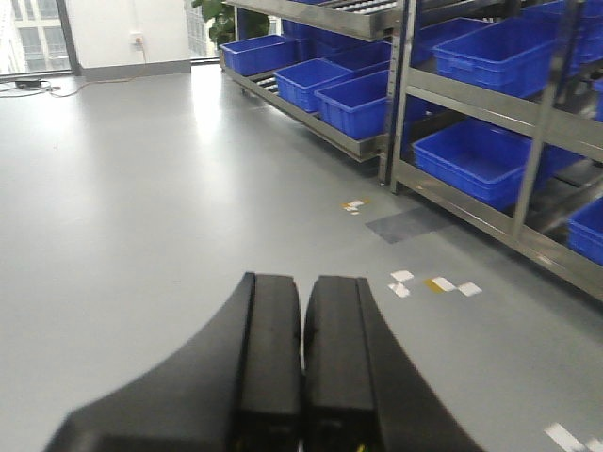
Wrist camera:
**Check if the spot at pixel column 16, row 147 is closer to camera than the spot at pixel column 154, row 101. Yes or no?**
yes

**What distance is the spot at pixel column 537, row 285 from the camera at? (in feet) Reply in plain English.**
It's roughly 5 ft from the lens.

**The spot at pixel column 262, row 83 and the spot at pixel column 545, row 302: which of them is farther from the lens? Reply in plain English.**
That's the spot at pixel column 262, row 83.

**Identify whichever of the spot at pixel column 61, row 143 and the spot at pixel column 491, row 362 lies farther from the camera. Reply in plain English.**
I'd go with the spot at pixel column 61, row 143.

